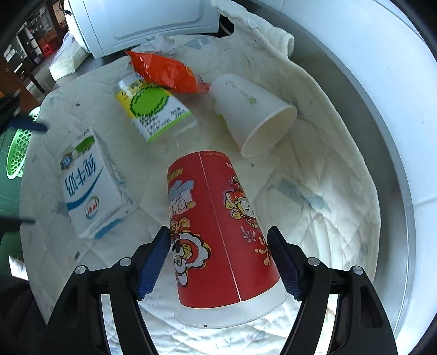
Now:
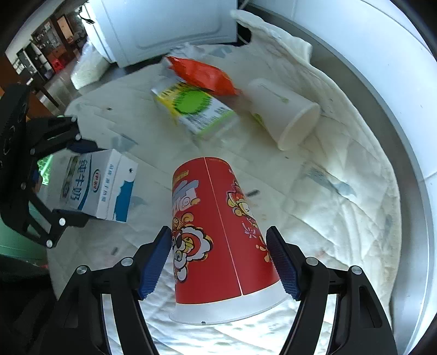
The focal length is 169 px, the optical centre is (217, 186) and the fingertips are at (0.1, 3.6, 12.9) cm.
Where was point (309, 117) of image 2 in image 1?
[281, 120]
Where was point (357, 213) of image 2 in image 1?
[330, 231]
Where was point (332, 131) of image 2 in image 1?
[309, 137]
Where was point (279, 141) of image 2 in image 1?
[243, 146]
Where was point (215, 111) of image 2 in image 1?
[171, 113]
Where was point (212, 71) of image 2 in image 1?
[173, 66]
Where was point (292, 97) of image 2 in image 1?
[261, 97]
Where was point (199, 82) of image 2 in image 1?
[159, 79]
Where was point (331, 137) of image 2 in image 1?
[308, 144]
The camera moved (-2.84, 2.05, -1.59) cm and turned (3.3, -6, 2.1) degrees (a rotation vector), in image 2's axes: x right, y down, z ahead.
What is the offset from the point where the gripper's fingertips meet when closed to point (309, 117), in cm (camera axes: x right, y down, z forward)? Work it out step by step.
In image 1: (281, 120)
Lens distortion: too large to triangulate
Depth ≈ 15.3 cm
Right of the camera ≈ 10.0 cm
Down from the camera ≈ -7.5 cm
Offset = (right, down, depth) - fingertips = (10.0, -7.5, 15.3) - (0.1, 3.6, 12.9) = (9.9, -11.1, 2.4) cm
Would closing now pinch that exact spot? no
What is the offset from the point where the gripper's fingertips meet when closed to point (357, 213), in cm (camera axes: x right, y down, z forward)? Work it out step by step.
In image 1: (330, 231)
Lens distortion: significant, but it mostly cancels in the depth
With the camera's turn undone = (330, 231) rotated by (-3.3, 6, -2.1) degrees = (362, 241)
Parallax in y = 241 - 213 = 28 px
Pixels from centre = 241 - 186 = 55 px
Depth = (focal length × move down - pixels from centre × move ahead) / parallax = (169 × 2.05 - 55 × (-1.59)) / 28 = (346.45 - (-87.45)) / 28 = 433.9 / 28 = 15.5 cm
Right of the camera ≈ 17.5 cm
Down from the camera ≈ 3.5 cm
Offset = (right, down, depth) - fingertips = (17.5, 3.5, 15.5) - (0.1, 3.6, 12.9) = (17.4, -0.1, 2.6) cm
Would closing now pinch that exact spot? no
